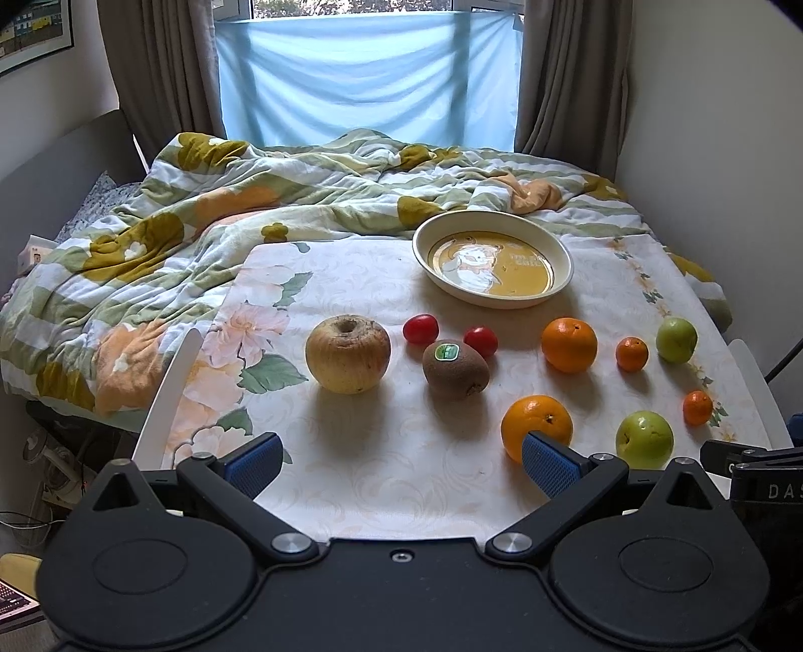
is the red fruit at (x=419, y=331) thinner than 1.4 cm across
True or false?
Answer:
false
How wide is the kiwi from the gripper's point of view? (in cm) No need to be exact.
Answer:
5 cm
Which is farther away in this picture, the bowl or the red fruit at (x=419, y=331)?
Answer:
the bowl
